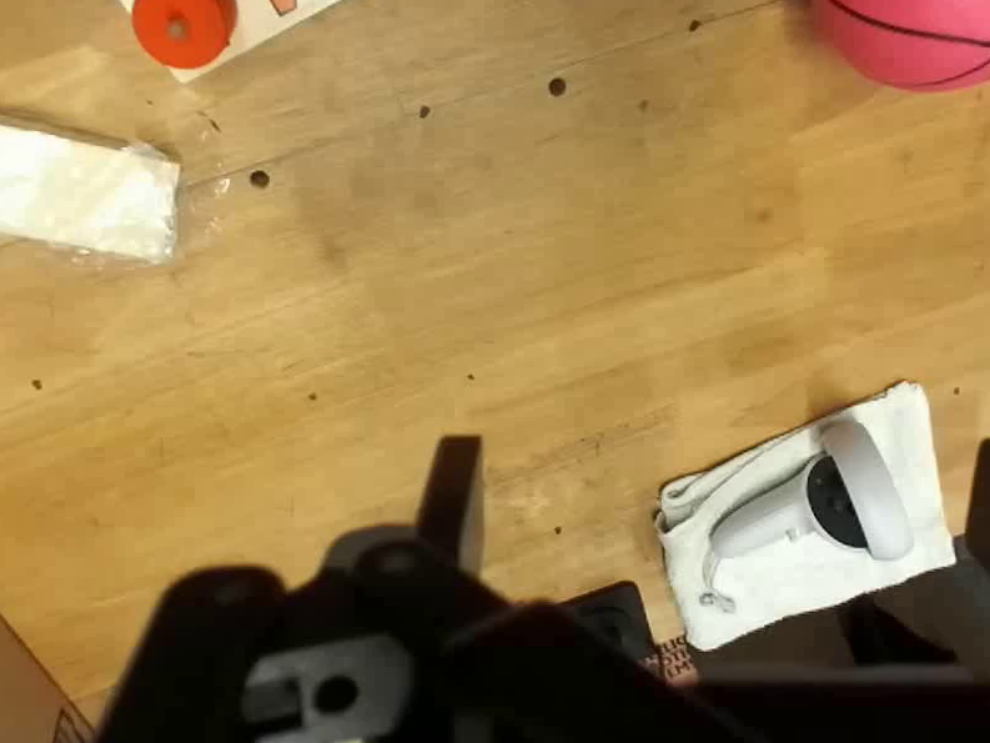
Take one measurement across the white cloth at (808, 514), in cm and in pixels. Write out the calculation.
Real size ≈ 21.5 cm
Edge pixels: (665, 565), (936, 470)
Apparent size = √((936 - 665)² + (565 - 470)²) = 287 px
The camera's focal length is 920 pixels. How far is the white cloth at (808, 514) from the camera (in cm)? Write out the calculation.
Depth = focal length · real size / apparent size = 920 · 21.5 / 287 = 68.9 cm
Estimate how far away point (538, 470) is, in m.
0.602
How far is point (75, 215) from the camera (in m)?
0.430
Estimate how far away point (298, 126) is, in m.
0.454
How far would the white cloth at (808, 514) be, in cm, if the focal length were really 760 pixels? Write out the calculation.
Depth = focal length · real size / apparent size = 760 · 21.5 / 287 = 56.9 cm
